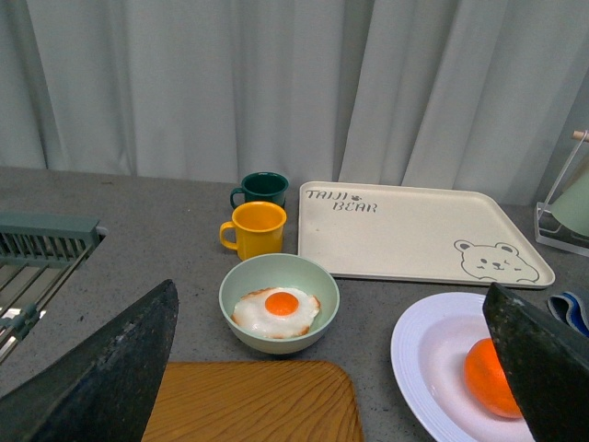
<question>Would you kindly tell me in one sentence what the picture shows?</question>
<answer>A gripper's dark fingers frame a grey table holding a yellow mug, a dark green mug, a bowl with what looks like a fried egg, a cream tray with a bear drawing, a plate with a round orange item and a brown board, with a grey curtain behind.</answer>
<question>how far away is the pale curtain at pixel 276,83 from pixel 48,132
Answer in cm.</question>
<answer>47.1 centimetres</answer>
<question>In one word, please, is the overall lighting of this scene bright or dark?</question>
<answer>Bright</answer>
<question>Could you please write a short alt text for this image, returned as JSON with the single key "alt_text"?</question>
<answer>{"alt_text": "A tabletop with a fried egg in a pale green bowl, two mugs, a cream bear tray and an orange item on a plate, seen between dark gripper fingers."}</answer>
<question>Please determine whether pixel 414,250 is closer to the camera than pixel 48,132. Reply YES or NO.</question>
<answer>YES</answer>
